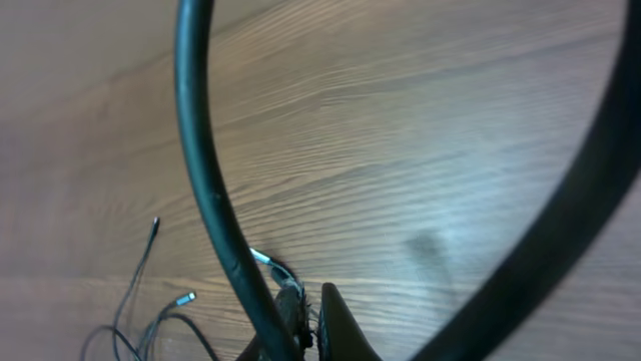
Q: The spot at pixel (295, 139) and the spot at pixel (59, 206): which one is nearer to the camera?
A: spot at pixel (295, 139)
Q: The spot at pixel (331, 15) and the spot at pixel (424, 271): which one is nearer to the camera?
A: spot at pixel (424, 271)
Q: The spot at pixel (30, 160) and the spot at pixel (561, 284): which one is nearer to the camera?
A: spot at pixel (561, 284)
